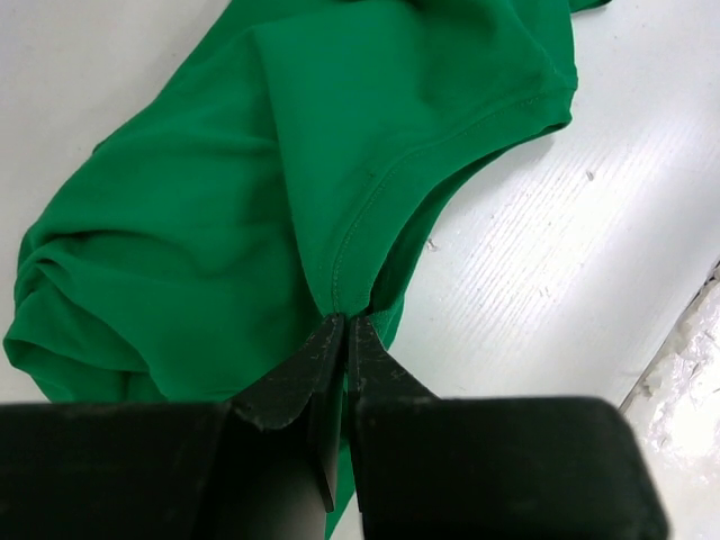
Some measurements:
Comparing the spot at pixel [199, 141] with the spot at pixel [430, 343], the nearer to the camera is the spot at pixel [199, 141].
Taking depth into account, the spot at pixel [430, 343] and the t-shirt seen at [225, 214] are sixteen centimetres apart.
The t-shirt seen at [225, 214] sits twenty-three centimetres from the camera.
